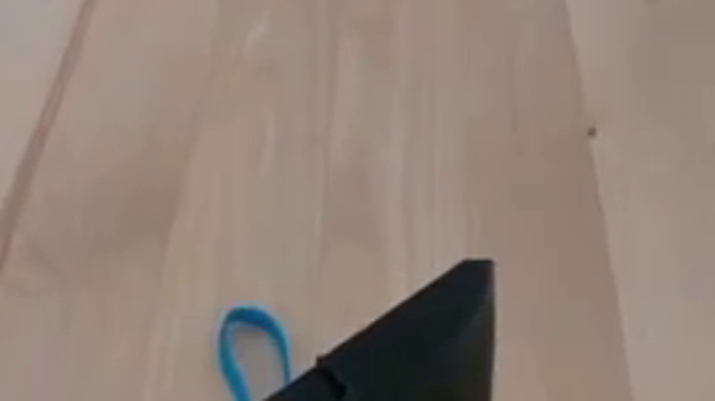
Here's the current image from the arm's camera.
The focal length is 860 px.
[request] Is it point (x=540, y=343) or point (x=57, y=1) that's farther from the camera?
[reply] Point (x=57, y=1)
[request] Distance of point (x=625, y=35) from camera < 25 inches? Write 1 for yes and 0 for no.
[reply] 1
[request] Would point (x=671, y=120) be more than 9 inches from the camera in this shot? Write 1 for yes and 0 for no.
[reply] 1
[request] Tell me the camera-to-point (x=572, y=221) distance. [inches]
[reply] 11 inches
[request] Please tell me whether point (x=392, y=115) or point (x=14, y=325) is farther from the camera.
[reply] Point (x=392, y=115)
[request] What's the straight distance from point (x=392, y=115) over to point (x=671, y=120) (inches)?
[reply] 4 inches
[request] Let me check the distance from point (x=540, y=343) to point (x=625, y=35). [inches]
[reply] 6 inches
